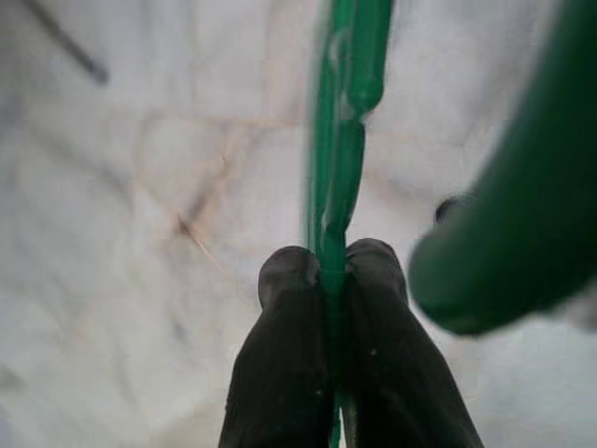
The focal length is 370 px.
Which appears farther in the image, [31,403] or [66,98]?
[31,403]

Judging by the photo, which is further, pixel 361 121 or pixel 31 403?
pixel 31 403

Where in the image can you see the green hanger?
(338, 158)

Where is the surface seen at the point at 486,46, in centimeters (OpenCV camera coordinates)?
(28.0, -27.7, 57.2)

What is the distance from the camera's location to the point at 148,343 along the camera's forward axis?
2.662 feet

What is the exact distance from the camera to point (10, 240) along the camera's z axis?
34.35 inches

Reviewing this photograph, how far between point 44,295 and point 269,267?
1009 millimetres

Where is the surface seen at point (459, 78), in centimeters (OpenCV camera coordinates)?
(24.5, -23.3, 58.9)

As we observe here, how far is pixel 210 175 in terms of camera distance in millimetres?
726

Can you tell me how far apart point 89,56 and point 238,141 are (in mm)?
388

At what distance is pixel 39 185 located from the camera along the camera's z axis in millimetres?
834

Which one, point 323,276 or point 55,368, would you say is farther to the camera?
point 55,368

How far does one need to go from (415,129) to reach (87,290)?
79.1 cm

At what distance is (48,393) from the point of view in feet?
2.978

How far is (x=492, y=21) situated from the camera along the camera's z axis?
1.851 ft

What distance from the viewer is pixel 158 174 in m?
0.759

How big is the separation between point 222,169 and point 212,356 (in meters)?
0.388

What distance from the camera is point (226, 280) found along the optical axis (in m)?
0.745
